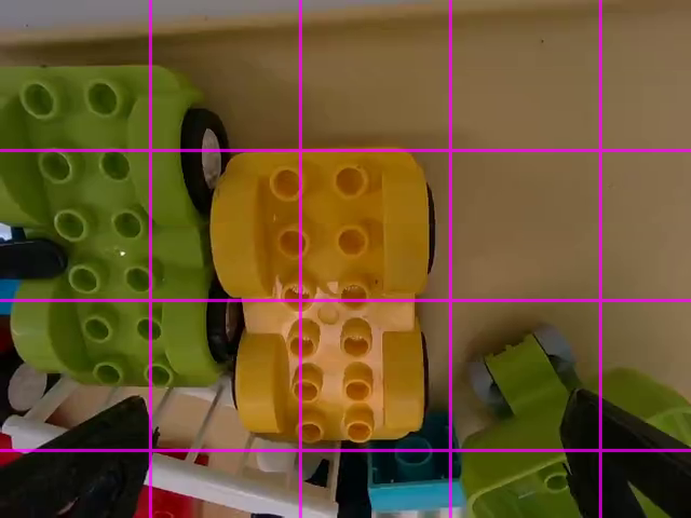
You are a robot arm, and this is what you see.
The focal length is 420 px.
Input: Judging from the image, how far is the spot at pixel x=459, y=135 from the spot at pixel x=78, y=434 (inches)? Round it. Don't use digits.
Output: Five inches.
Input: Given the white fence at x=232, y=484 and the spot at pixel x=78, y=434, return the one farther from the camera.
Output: The white fence at x=232, y=484.
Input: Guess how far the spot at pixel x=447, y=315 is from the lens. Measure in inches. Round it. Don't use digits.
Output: Six inches.
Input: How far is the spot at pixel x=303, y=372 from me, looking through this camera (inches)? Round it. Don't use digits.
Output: Five inches.
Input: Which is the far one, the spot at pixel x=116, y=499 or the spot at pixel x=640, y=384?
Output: The spot at pixel x=640, y=384.
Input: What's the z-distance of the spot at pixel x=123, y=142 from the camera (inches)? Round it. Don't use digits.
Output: Four inches.
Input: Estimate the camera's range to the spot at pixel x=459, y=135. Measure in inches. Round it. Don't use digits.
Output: Five inches.
